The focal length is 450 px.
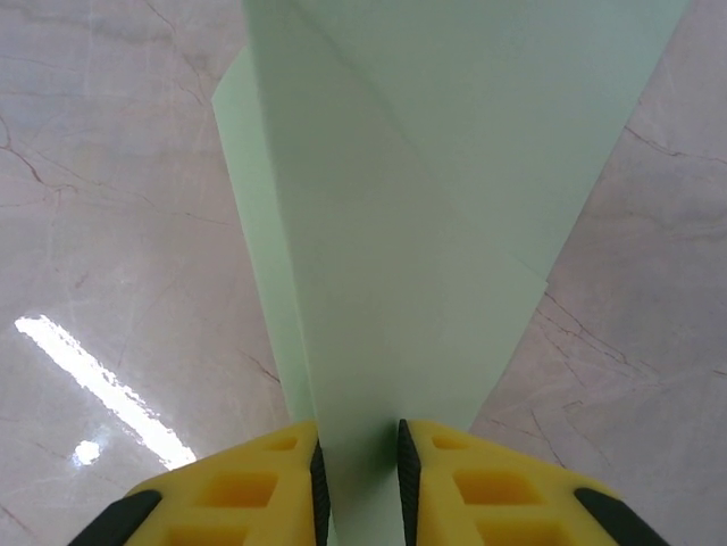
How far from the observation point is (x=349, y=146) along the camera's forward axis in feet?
0.363

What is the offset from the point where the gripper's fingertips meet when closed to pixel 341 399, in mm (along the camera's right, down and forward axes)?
(-5, -6, 11)

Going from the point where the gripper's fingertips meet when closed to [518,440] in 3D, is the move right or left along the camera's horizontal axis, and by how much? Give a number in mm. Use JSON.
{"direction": "right", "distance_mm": 37}

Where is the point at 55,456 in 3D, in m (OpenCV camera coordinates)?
(-0.070, 0.042, 0.103)

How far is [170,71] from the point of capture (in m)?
0.112

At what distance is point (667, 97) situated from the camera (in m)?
0.116

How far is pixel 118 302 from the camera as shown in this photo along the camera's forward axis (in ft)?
0.349

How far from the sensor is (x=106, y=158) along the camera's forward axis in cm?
10.9

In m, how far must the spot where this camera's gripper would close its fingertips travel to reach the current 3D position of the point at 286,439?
0.020

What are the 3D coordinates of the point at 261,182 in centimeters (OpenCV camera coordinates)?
(-2.4, -2.2, 10.9)

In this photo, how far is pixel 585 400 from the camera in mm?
108

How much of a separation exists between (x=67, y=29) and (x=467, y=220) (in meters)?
0.111

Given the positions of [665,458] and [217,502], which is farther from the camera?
[665,458]

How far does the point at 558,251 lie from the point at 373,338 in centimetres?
5.1

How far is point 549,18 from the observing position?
11.5 cm

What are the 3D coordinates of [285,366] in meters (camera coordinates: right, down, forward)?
(-0.017, 0.022, 0.106)

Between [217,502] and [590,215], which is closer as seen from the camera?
[217,502]

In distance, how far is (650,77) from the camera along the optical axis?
0.116 meters

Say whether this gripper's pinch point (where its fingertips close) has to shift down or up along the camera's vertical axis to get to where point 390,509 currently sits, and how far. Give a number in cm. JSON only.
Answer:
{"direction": "down", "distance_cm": 2.0}

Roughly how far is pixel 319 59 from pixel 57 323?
91mm

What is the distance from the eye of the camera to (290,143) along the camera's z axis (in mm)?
110

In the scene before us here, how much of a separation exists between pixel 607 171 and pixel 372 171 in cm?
6.1

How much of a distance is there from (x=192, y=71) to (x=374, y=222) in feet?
0.197

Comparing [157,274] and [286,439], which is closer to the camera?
[286,439]

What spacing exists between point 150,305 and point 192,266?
1.4cm
